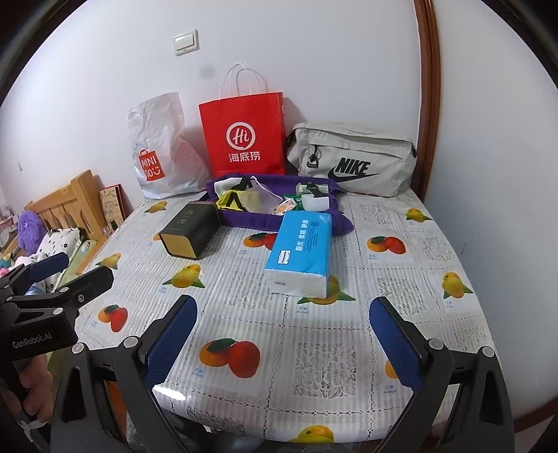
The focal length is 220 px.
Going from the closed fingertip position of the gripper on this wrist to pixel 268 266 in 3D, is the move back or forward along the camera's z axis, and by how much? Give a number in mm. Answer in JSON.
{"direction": "forward", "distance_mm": 174}

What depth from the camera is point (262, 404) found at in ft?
0.636

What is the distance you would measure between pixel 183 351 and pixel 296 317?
172 millimetres

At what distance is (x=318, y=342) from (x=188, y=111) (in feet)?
2.546

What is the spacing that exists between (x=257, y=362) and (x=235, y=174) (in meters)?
0.535

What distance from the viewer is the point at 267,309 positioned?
30.4cm

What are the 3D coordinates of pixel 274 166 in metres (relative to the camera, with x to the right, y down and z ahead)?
(-0.028, -0.208, 0.614)

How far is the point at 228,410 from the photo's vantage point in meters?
0.186

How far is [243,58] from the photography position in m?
0.496

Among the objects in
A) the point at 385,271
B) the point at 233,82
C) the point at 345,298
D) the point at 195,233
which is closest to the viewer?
the point at 345,298

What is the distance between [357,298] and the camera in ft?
1.011

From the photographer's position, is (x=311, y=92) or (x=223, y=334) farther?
(x=311, y=92)

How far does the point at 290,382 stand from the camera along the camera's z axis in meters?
0.216

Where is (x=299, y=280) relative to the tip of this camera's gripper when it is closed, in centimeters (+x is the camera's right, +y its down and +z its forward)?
(2.2, 2.6, 17.0)

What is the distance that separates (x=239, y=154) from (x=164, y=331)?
23.62 inches

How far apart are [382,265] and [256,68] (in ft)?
2.169

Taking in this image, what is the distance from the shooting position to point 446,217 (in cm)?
55.6

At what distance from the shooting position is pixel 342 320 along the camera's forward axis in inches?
11.03

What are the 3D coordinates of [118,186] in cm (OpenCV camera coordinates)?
(-78.3, -23.9, 77.9)

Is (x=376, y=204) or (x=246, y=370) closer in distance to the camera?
(x=246, y=370)

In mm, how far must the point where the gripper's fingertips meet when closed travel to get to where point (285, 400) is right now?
169

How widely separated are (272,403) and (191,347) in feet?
0.453

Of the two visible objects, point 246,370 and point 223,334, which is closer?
point 246,370

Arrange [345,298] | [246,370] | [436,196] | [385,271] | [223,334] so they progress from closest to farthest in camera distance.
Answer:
[246,370] → [223,334] → [345,298] → [385,271] → [436,196]

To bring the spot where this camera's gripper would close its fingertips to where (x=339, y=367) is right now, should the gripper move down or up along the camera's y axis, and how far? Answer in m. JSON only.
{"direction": "down", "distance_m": 0.126}

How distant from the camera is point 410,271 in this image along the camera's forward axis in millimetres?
340

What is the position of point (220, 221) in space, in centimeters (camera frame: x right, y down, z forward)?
(-14.4, -3.4, 47.6)
